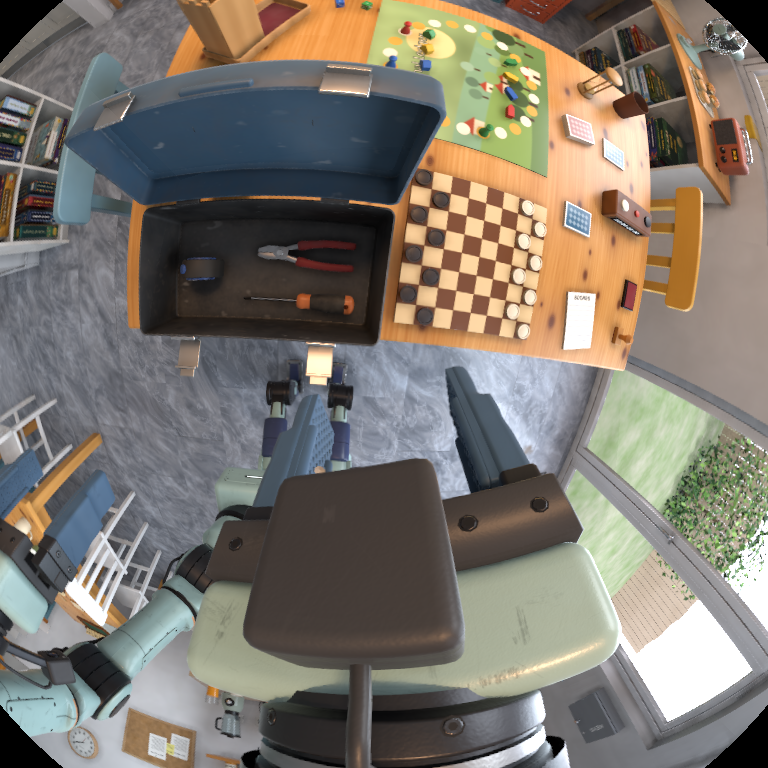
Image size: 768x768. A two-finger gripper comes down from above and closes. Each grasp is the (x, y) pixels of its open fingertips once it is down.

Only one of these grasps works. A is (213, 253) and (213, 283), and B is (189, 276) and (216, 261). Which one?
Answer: A

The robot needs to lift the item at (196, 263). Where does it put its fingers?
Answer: [[201, 285], [203, 251]]

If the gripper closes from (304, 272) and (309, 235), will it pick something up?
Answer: Yes

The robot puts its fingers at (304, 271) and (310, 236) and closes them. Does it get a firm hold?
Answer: Yes

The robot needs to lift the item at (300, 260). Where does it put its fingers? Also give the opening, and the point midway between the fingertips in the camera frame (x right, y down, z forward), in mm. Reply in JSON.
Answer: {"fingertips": [[303, 273], [309, 233]], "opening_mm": 74, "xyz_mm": [-137, -230, 486]}

